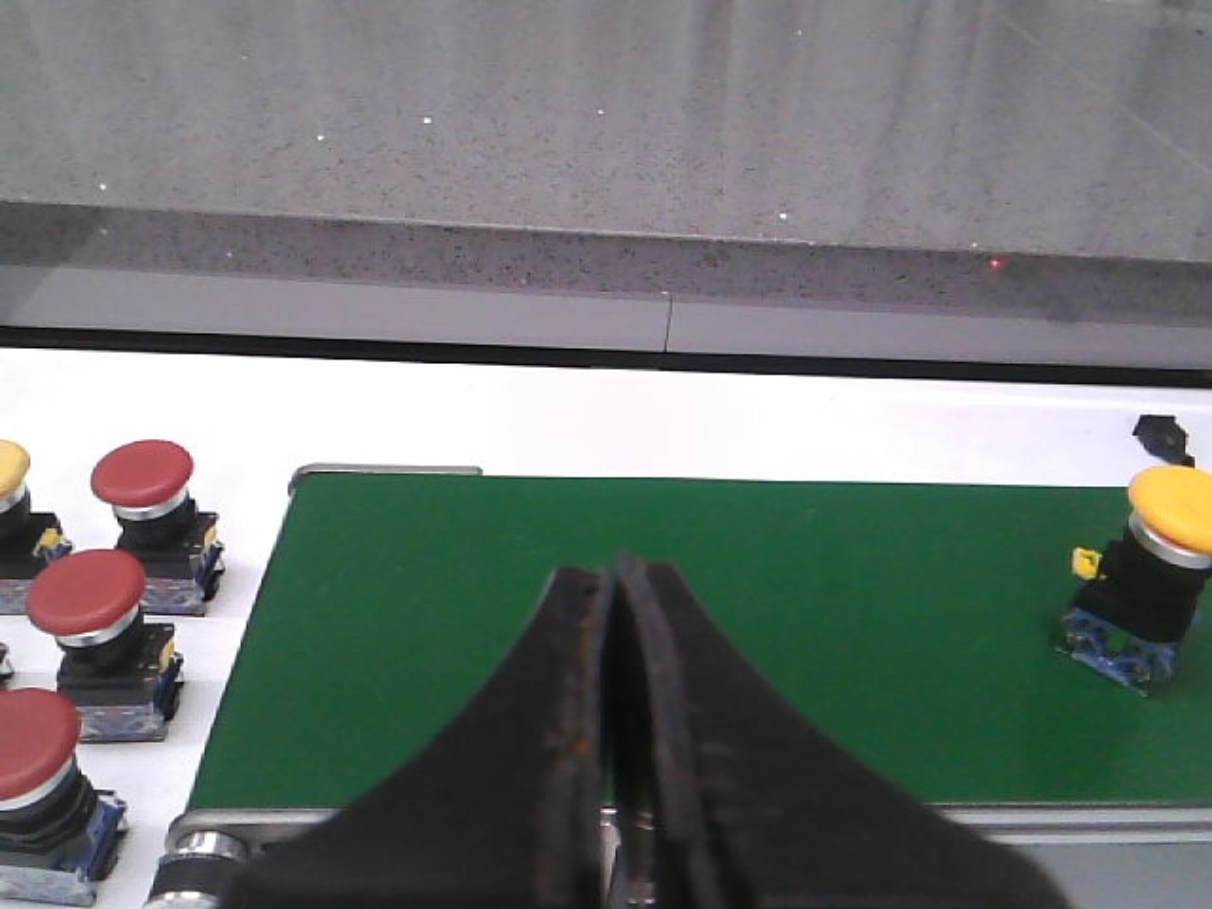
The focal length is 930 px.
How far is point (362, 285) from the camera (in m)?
0.553
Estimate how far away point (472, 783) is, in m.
0.065
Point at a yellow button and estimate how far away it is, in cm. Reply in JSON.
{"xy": [14, 459], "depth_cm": 38.2}
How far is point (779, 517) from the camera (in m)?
0.391
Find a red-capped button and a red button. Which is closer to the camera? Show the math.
Red-capped button: at (141, 474), depth ≈ 37.9 cm
Red button: at (40, 720), depth ≈ 29.0 cm
Compare the depths: 29.0 < 37.9
Answer: red button
